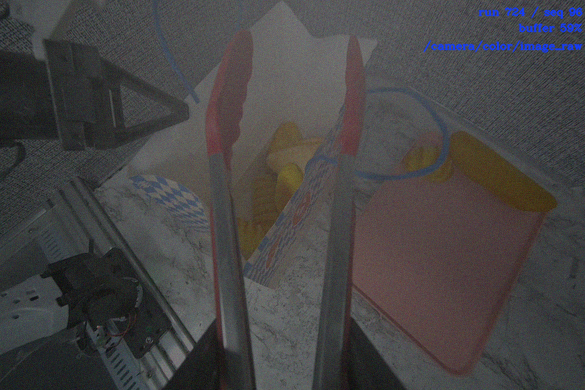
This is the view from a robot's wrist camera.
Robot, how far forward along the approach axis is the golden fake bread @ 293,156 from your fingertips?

349 millimeters.

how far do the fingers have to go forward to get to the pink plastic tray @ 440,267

263 millimeters.

